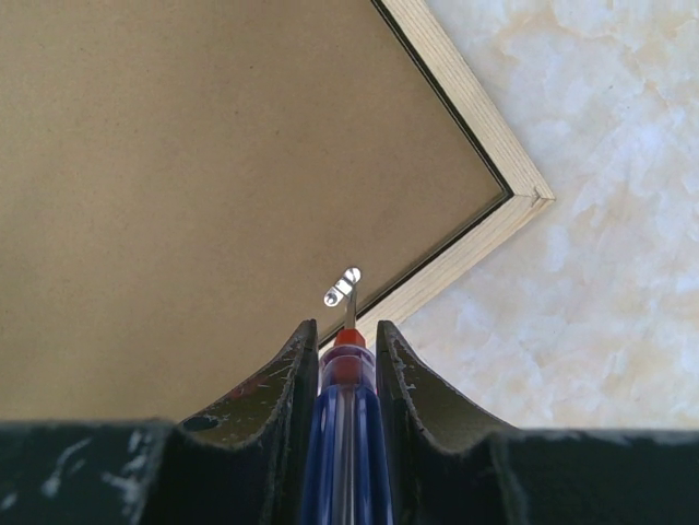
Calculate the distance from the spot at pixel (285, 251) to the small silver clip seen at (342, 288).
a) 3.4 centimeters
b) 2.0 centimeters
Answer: a)
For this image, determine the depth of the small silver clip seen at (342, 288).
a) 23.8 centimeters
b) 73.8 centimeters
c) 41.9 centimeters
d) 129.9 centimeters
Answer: a)
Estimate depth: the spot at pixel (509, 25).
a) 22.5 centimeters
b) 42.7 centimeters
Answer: a)
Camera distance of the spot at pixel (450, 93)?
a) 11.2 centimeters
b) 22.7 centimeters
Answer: b)
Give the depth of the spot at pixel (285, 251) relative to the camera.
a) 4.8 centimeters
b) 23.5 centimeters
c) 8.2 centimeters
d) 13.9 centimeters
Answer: b)
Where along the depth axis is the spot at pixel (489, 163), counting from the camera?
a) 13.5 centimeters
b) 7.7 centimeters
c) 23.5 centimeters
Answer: c)
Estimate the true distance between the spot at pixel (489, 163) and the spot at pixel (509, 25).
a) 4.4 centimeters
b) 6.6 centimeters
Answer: b)
